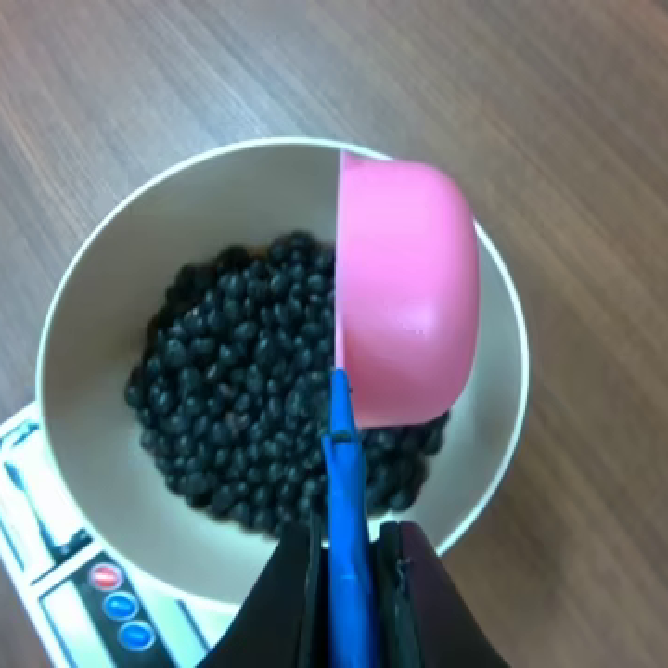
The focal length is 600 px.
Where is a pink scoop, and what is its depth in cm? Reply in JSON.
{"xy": [409, 297], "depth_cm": 13.2}
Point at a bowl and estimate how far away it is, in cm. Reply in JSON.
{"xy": [247, 193], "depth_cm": 24.7}
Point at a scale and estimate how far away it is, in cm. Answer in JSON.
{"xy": [108, 622], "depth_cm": 25.7}
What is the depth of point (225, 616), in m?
0.25
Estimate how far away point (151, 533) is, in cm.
20.8
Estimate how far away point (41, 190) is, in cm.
34.3
